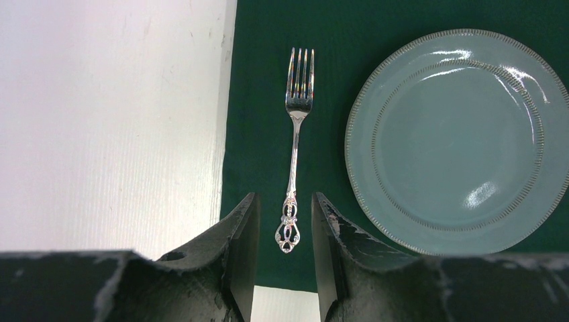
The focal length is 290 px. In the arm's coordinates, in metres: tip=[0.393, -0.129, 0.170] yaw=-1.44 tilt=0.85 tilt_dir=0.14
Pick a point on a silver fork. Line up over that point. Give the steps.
Silver fork: at (299, 98)
Going straight down, the gripper lands at: (288, 175)
Error right in the image ~ 0.012 m
Error up in the image ~ 0.077 m
Image right, in the arm's axes = (cos(yaw), sin(yaw)) = (cos(-1.44), sin(-1.44)) = (0.130, -0.991)
Image up, in the arm's axes = (-sin(yaw), cos(yaw)) = (0.991, 0.130)
Move = error right * image right + error up * image up = 0.012 * (0.130, -0.991) + 0.077 * (0.991, 0.130) = (0.078, -0.002) m
Goal = tip + move = (0.393, -0.129) + (0.078, -0.002) = (0.471, -0.131) m
Distance to move = sqrt(0.078**2 + (-0.002)**2) = 0.078 m
Lined up before the move (within 0.02 m)? 0.078 >= 0.02, so no
